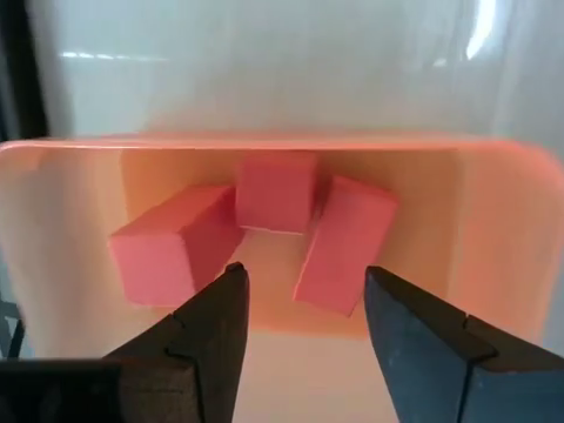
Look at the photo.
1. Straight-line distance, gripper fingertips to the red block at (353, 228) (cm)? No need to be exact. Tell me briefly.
That's about 6 centimetres.
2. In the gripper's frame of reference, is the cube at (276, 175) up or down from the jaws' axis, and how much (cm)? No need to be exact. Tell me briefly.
Looks like 2 centimetres up.
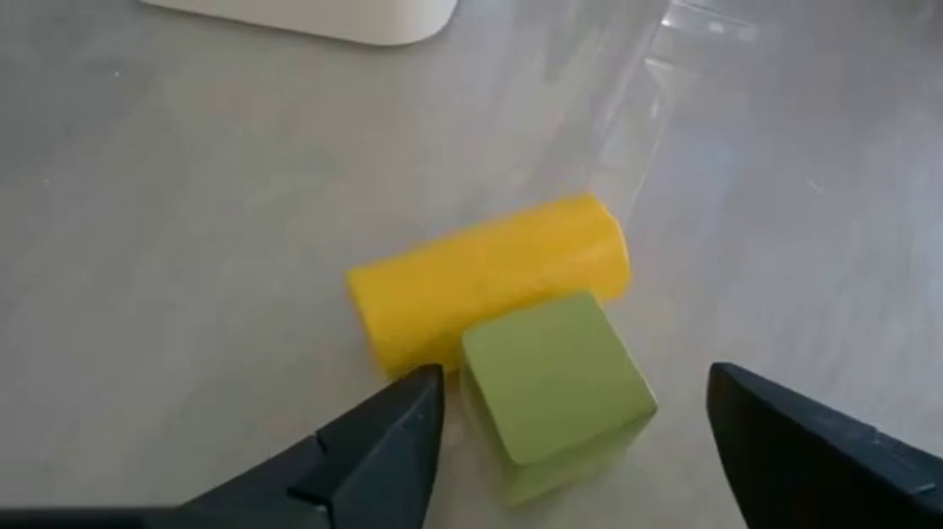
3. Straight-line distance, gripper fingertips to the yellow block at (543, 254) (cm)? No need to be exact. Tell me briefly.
That's about 3 centimetres.
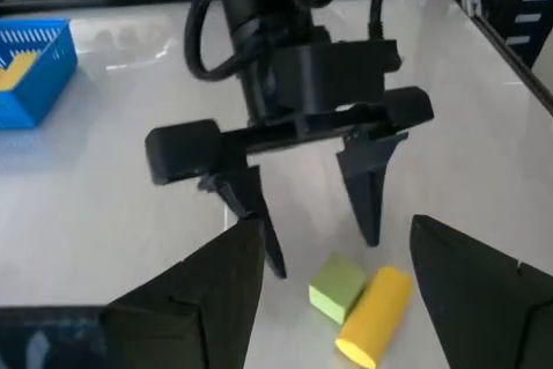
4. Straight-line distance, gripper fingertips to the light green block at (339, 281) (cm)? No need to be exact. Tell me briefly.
That's about 16 centimetres.
